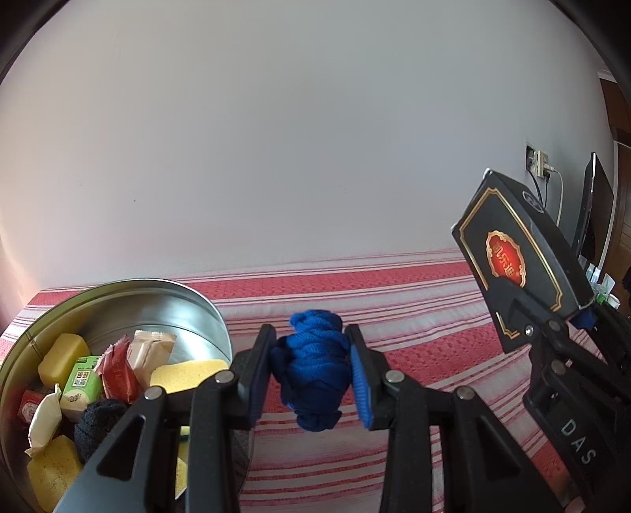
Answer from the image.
The surface at (x=359, y=293) is how far from the camera in inches? Leave out the unit.
12.2
The surface at (x=181, y=330) is how far from the camera in inches? Leave out the unit.
8.1
The surface at (x=286, y=253) is how far from the camera in inches? Leave out the unit.
15.5
The surface at (x=412, y=446) is how far from the camera in inches? Leave out the unit.
1.8
The surface at (x=366, y=263) is how far from the camera in inches? Leave out the unit.
15.3
The surface at (x=315, y=157) is how far from the camera in inches? Leave out the unit.
13.1
I'm wondering how far the surface at (x=315, y=157) is from the surface at (x=181, y=330). In inches, please. Leave out the unit.
11.5
